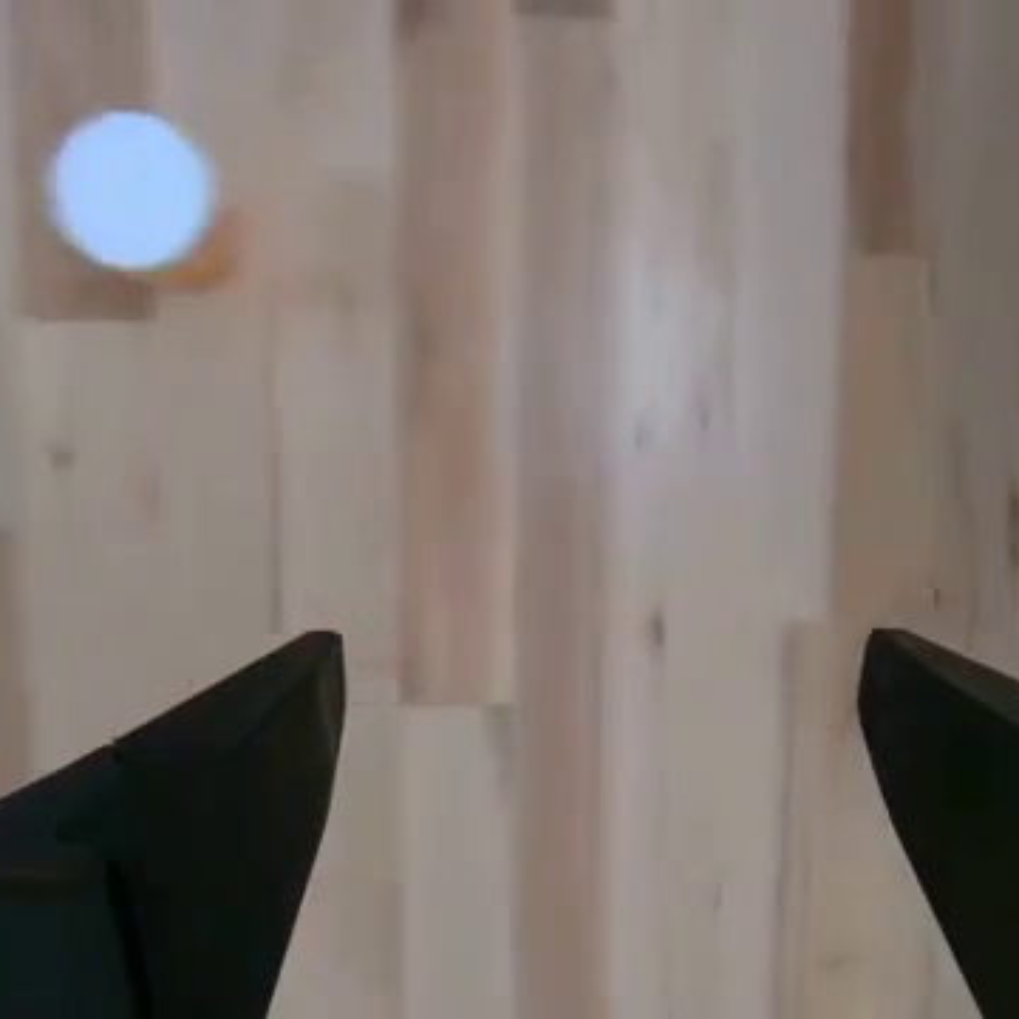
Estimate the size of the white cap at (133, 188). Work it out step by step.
Actual size ≈ 4.5 cm
Opposite edges: (79, 250), (182, 133)
Size in pixels = √((182 - 79)² + (250 - 133)²) = 156 px
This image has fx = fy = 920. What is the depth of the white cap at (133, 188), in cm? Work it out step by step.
Distance from the camera = focal length × actual size / size in pixels = 920 × 4.5 / 156 = 26.5 cm
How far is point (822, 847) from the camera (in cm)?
39.2
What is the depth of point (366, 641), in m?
0.354
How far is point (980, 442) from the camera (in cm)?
38.0
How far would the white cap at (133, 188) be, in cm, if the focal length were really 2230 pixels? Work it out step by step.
Distance from the camera = focal length × actual size / size in pixels = 2230 × 4.5 / 156 = 64.3 cm
